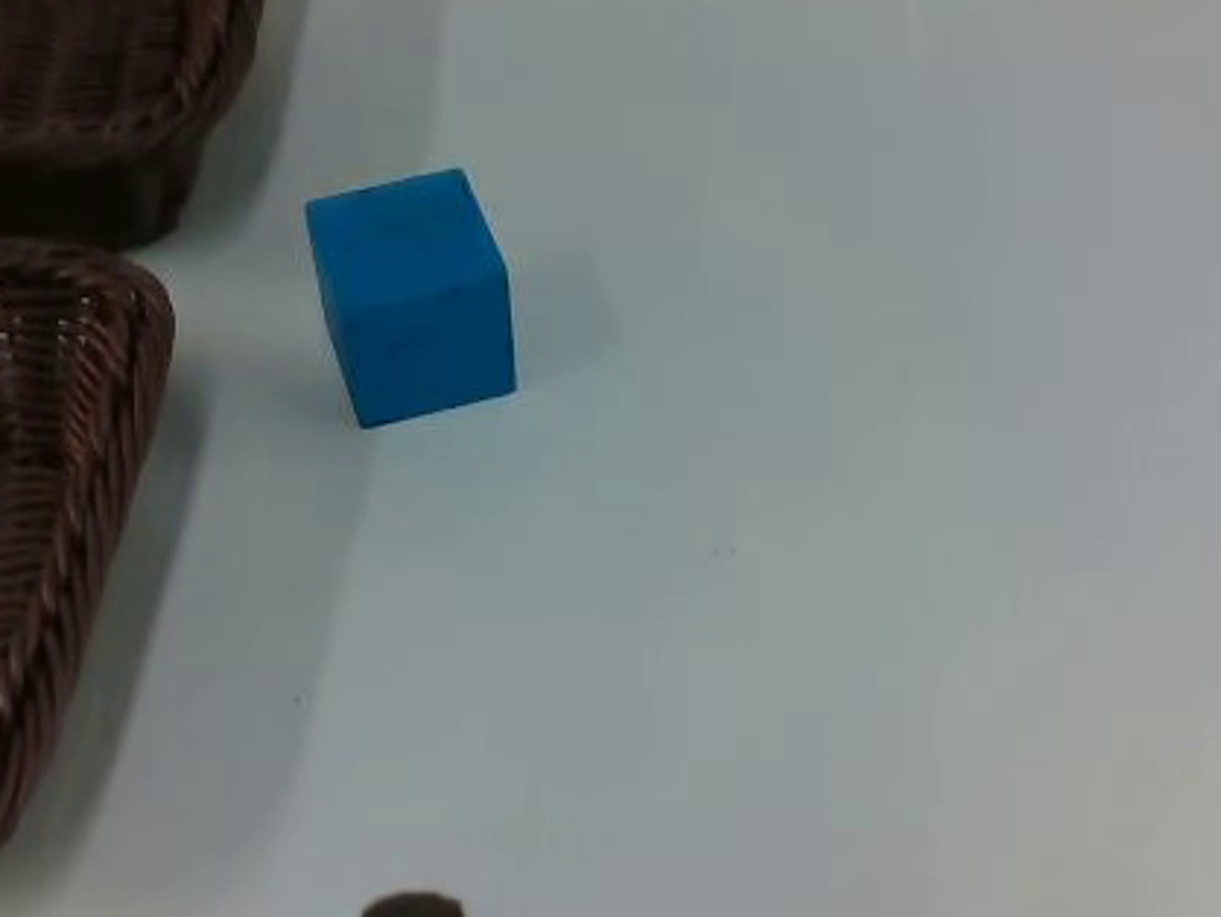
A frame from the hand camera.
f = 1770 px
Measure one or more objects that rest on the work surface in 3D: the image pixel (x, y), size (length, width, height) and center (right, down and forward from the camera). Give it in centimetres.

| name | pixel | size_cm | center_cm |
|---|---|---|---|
| blue cube | [416, 299] | [5.1, 4.7, 4.9] | [-5.8, -4.4, 52.1] |

